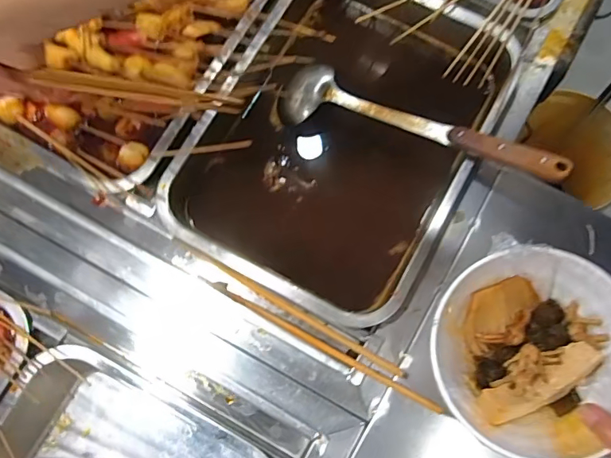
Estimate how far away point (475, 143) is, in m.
0.494
